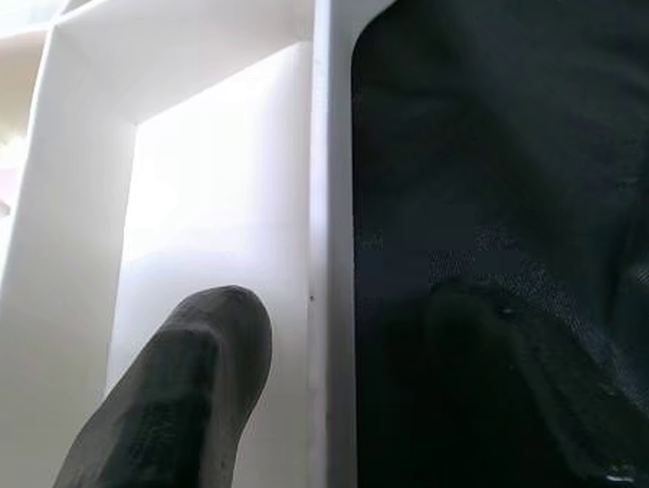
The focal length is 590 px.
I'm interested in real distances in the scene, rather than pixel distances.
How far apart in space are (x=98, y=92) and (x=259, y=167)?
0.164ft

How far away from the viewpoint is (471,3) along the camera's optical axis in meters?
0.15

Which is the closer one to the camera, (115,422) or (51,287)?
(115,422)

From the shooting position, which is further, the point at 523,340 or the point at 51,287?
the point at 51,287

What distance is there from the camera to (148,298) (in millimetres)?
139

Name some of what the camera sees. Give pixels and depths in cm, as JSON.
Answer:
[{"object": "black cloth", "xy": [551, 215], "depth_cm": 11.6}]

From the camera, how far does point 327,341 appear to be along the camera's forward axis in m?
0.07

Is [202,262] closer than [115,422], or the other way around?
[115,422]

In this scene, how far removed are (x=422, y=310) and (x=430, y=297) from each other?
0.01 metres

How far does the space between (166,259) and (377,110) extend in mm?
63

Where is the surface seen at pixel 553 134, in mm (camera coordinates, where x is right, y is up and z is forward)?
(48, 23, 126)

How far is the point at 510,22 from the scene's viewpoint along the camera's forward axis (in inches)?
5.66

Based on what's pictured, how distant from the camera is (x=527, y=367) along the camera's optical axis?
0.225ft

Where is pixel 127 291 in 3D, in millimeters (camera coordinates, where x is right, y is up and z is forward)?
(-49, -12, 142)

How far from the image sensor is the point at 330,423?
71 mm

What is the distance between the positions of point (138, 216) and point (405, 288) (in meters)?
0.07

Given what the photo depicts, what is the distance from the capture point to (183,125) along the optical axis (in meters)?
0.16

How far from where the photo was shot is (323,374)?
70mm
